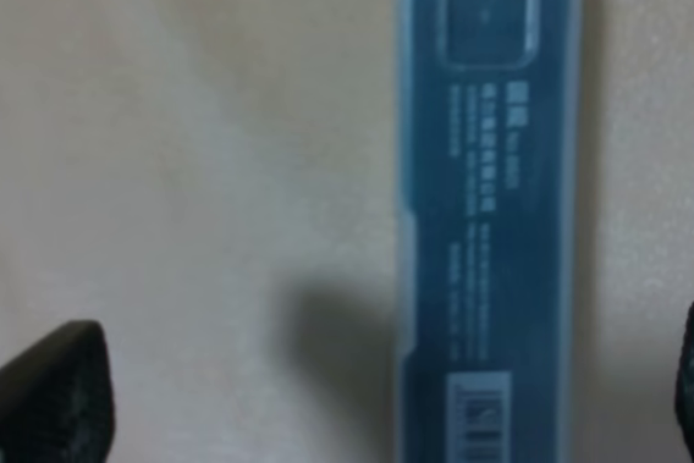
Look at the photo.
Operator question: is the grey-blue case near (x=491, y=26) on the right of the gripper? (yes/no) yes
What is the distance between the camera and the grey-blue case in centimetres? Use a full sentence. The distance from the camera to the grey-blue case comes out to 13.7 centimetres.
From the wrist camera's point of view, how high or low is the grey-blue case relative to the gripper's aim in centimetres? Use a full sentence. In the gripper frame, the vertical correction needed to align with the grey-blue case is 4.6 centimetres up.
